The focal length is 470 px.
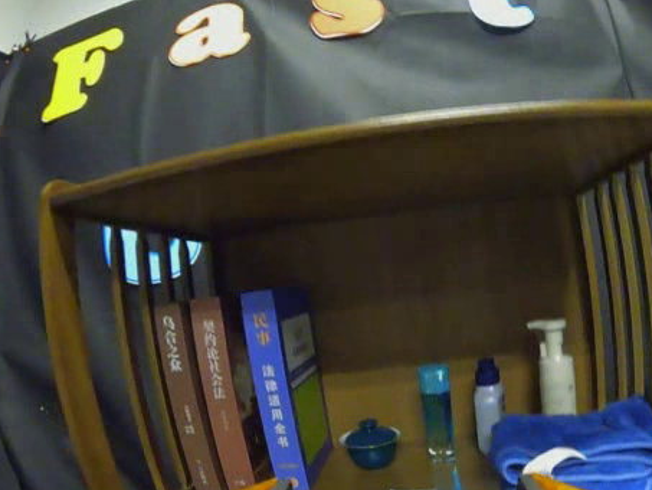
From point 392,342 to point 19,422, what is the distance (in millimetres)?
1129

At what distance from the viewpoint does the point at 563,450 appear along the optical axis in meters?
0.33

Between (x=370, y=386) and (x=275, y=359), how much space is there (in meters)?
0.20

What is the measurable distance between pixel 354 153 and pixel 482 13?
3.141 ft

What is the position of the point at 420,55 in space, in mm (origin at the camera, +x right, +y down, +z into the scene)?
(203, -516, 1013)

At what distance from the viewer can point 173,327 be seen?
491mm

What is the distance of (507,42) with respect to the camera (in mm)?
982

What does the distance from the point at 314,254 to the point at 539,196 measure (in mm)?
329

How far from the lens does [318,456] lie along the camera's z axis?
539 millimetres

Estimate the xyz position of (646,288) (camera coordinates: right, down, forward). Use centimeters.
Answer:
(32.3, 4.4, 39.7)

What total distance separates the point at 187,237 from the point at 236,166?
30.3cm

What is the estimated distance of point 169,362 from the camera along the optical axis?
48.7 centimetres

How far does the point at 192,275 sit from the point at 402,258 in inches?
11.37

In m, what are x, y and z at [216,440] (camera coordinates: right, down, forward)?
(-0.133, 0.248, 0.486)

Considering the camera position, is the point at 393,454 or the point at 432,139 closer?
the point at 432,139

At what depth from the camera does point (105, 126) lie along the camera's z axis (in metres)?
1.15

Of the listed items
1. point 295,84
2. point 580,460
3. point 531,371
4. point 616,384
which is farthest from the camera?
point 295,84

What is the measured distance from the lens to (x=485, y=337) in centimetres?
60.2

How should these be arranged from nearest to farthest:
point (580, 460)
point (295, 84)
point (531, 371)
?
point (580, 460) < point (531, 371) < point (295, 84)

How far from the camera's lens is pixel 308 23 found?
1.09 meters

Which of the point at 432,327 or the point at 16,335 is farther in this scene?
the point at 16,335

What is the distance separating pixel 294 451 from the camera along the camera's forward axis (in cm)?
47.8

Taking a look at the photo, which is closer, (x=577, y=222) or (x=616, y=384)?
(x=616, y=384)
